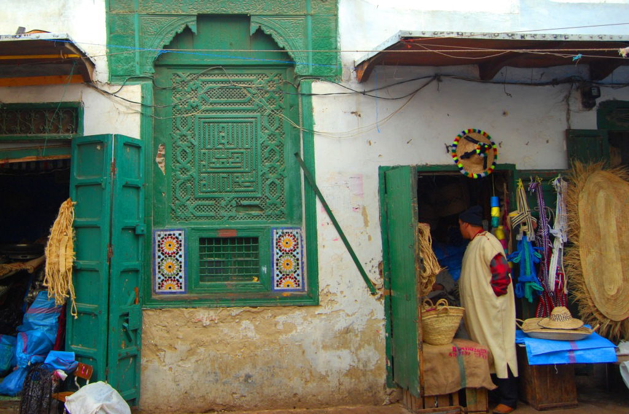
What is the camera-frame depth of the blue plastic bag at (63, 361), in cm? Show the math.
Opposite edges: (45, 357), (77, 364)
Actual size across the view ≈ 28.4 cm
Size in pixels = √((77 − 45)² + (364 − 357)²) = 33 px
Focal length ≈ 520 px
Distance = focal length × actual size ÷ size in pixels = 520 × 28.4 ÷ 33 = 447.5 cm
